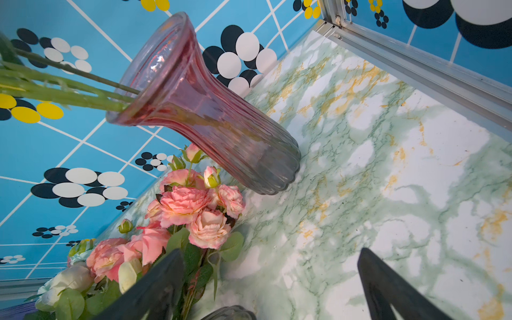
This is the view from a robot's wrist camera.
### If a rail moved the gripper sideways until it reached the bud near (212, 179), would it carry the gripper left or right in the camera image?
left

### If the image is read out row by row starting from the top, is the vase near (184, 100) reached before the bud?
yes

